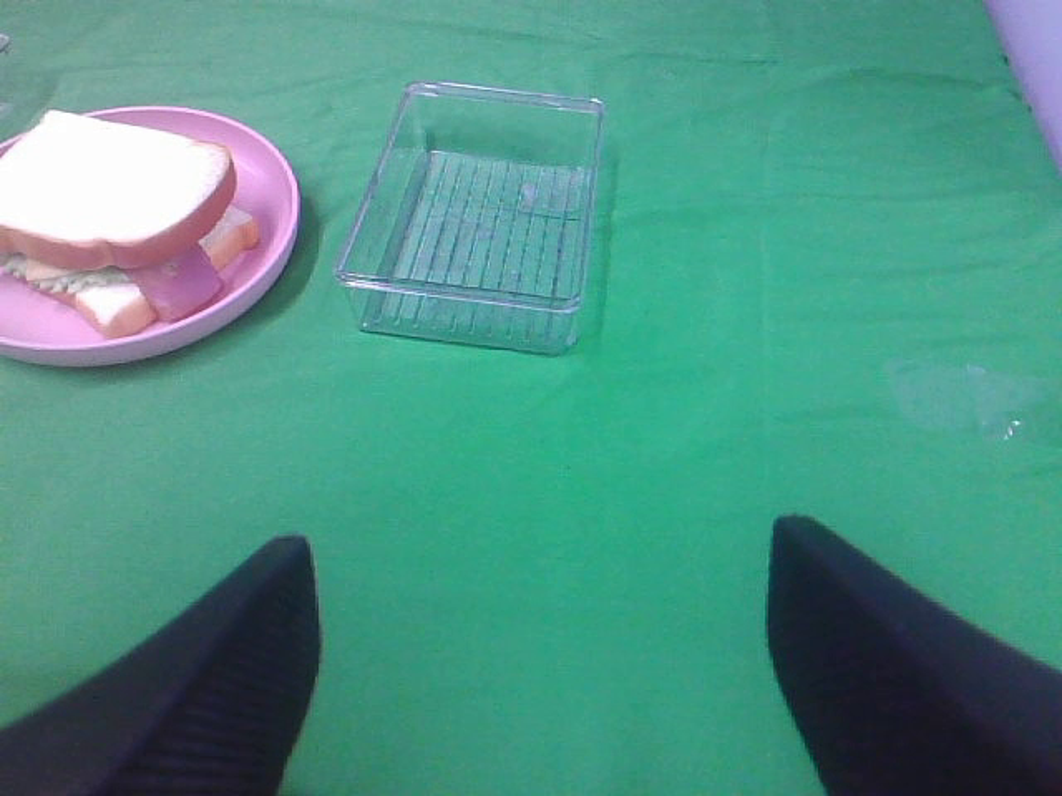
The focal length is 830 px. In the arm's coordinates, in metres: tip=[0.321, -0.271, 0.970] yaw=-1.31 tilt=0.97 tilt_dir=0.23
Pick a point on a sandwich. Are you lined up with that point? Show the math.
Sandwich: at (116, 206)
Spot straight below the gripper: below the picture
Offset right in the picture ≈ -0.203 m
Offset up in the picture ≈ 0.282 m
Picture right, in the arm's axes = (cos(yaw), sin(yaw)) = (cos(-1.31), sin(-1.31)) = (0.258, -0.966)
Picture up, in the arm's axes = (-sin(yaw), cos(yaw)) = (0.966, 0.258)
Move = offset right · picture right + offset up · picture up = -0.203 · (0.258, -0.966) + 0.282 · (0.966, 0.258) = (0.220, 0.269) m
Target = tip + move = (0.321, -0.271) + (0.220, 0.269) = (0.541, -0.002) m
Distance to move = √(0.220² + 0.269²) = 0.348 m
Lined up (within 0.02 m)? 0.348 ≥ 0.02, so no
